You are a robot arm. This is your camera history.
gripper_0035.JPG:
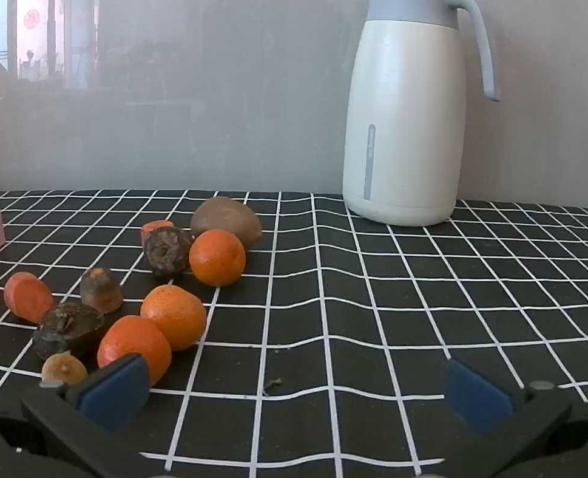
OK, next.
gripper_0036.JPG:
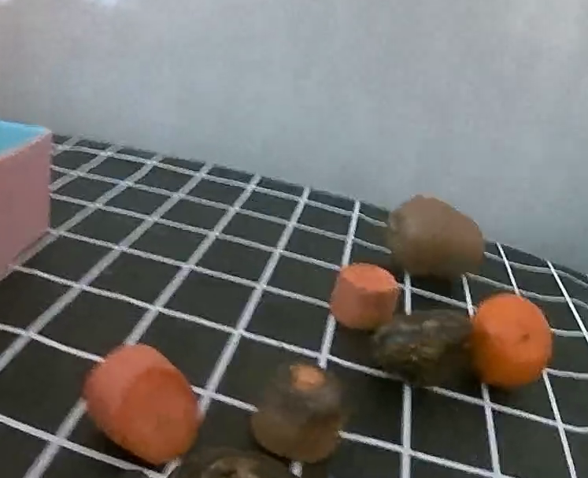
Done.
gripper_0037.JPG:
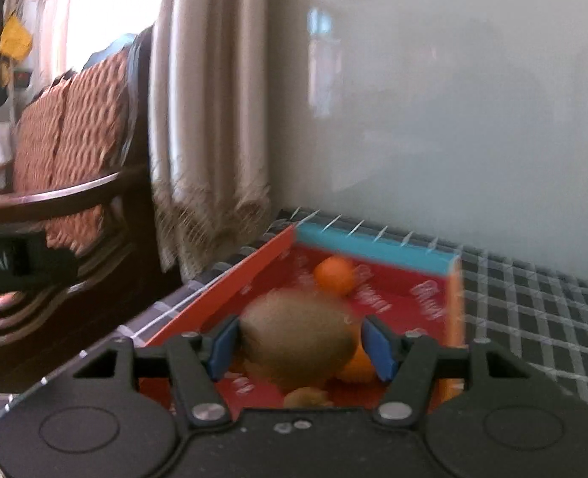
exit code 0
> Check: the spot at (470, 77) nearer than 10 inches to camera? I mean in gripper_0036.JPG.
no
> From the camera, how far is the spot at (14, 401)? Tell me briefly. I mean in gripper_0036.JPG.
Roughly 7 inches from the viewpoint.
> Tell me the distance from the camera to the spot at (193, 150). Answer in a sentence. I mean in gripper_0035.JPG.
The depth is 22 inches.
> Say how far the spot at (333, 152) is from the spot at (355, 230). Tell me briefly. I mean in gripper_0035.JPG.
6 inches
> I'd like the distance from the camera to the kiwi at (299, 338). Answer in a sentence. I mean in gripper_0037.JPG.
Its depth is about 5 inches.
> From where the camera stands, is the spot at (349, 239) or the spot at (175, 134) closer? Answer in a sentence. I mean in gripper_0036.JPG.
Pretty sure it's the spot at (349, 239).
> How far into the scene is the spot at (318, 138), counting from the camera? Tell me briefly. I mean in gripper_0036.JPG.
Close to 19 inches.
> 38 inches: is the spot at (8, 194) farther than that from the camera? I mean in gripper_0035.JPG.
no
